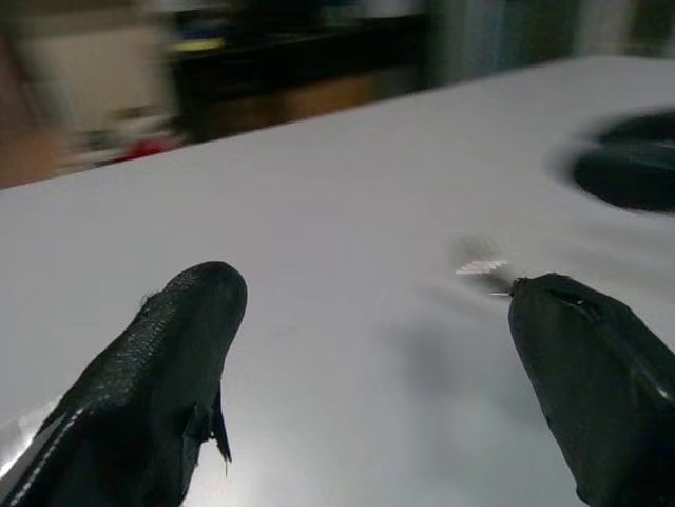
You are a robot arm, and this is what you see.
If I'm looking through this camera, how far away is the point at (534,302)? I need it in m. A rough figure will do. The point at (534,302) sits about 0.09 metres away.
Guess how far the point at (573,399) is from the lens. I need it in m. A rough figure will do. 0.08 metres, roughly.
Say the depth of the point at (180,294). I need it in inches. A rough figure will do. About 3 inches from the camera.
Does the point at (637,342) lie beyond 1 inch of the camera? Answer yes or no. Yes.
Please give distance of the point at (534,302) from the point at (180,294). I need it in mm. Just about 72 millimetres.
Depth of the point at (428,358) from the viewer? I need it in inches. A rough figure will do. The camera is 10 inches from the point at (428,358).
